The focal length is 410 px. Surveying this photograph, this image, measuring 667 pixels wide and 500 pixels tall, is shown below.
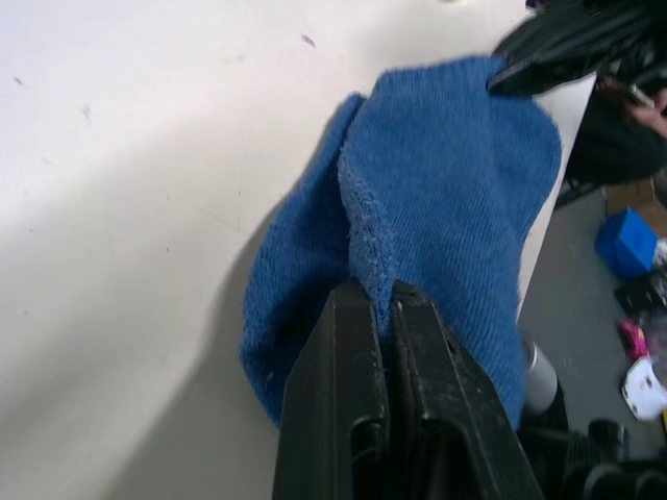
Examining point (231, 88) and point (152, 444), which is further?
point (231, 88)

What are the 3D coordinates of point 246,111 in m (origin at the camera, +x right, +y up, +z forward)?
(-0.033, 0.052, 0.155)

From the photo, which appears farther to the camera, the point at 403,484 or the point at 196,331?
the point at 196,331

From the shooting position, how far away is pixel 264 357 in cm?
10.6

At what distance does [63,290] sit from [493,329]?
0.349ft

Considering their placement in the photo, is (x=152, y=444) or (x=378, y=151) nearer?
(x=152, y=444)

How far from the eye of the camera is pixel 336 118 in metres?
0.173

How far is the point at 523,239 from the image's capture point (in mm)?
145

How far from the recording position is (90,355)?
3.75 inches

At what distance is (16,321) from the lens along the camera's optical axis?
0.091 m

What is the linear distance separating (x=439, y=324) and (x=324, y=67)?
160 millimetres

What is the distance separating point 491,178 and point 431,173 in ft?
0.074

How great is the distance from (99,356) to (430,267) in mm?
86

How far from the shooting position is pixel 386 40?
0.241 meters

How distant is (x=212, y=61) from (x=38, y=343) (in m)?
0.117

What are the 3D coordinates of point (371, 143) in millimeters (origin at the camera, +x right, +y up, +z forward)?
(13, 37, 143)

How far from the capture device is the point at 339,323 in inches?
2.78

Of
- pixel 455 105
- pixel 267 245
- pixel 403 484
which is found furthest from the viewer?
pixel 455 105

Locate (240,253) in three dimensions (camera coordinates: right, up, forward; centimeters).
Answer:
(-2.8, -0.1, 12.5)

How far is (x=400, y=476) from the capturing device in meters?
0.061

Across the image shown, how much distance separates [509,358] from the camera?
0.102 m

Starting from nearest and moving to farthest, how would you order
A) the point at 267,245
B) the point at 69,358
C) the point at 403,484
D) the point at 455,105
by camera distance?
the point at 403,484 < the point at 69,358 < the point at 267,245 < the point at 455,105
